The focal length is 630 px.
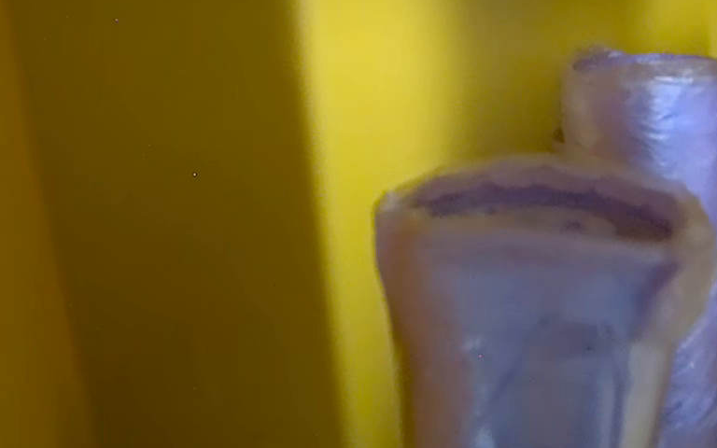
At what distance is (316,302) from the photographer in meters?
0.138

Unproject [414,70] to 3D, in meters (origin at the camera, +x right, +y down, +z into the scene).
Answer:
(0.012, -0.030, 0.129)

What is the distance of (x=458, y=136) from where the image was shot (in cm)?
13.7

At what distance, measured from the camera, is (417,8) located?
126mm

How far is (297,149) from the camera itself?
0.416ft

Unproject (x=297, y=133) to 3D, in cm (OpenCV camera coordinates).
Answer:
(-1.1, -1.7, 12.6)

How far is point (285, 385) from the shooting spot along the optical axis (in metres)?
0.141

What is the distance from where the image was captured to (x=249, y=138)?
0.123 meters

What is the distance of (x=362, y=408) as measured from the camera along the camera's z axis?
0.149 m

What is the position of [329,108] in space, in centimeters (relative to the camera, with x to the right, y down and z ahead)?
(-0.5, -2.2, 12.6)

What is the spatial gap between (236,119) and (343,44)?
0.024 metres

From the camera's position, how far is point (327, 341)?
0.462 feet

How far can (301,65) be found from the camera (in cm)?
12.2
